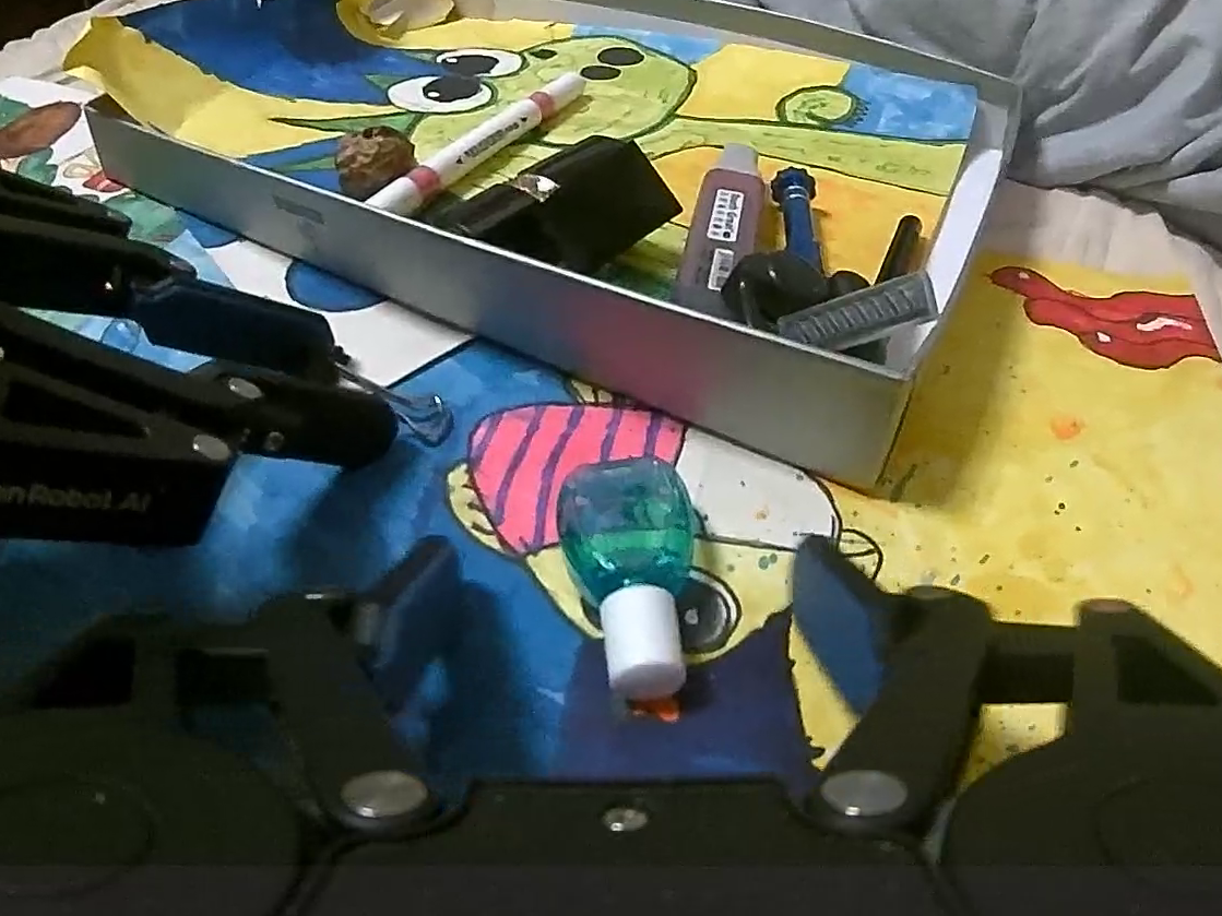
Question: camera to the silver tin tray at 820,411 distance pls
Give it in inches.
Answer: 7.0 inches.

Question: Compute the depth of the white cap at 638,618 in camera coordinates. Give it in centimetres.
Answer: 14.2 centimetres.

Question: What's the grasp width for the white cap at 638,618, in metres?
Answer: 0.014 metres.

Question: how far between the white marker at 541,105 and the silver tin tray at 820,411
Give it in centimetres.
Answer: 20.7 centimetres.

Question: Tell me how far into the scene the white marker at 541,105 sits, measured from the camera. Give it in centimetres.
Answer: 32.6 centimetres.

